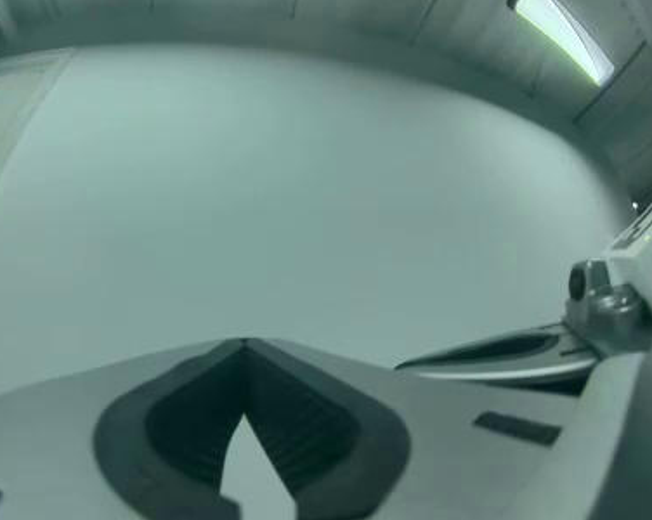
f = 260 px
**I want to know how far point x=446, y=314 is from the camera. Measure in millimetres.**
~580 millimetres

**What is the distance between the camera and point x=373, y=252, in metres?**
~0.548 metres

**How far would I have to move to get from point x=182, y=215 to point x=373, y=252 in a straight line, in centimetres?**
~37.8 centimetres

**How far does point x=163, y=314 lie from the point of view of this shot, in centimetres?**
~36.3 centimetres

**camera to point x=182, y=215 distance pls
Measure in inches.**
~16.3 inches

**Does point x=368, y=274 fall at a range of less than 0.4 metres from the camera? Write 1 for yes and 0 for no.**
0

